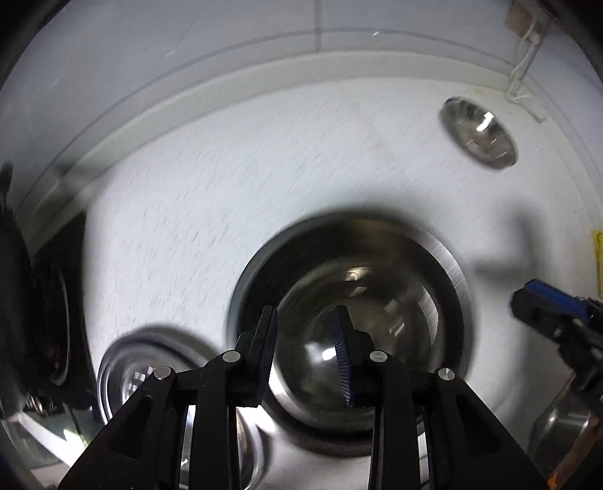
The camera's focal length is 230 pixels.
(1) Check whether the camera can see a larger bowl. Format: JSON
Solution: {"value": true}
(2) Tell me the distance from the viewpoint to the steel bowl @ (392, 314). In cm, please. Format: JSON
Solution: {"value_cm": 18.8}
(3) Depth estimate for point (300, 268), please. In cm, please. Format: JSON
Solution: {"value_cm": 19.5}
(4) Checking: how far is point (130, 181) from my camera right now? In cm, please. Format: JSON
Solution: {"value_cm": 26.6}
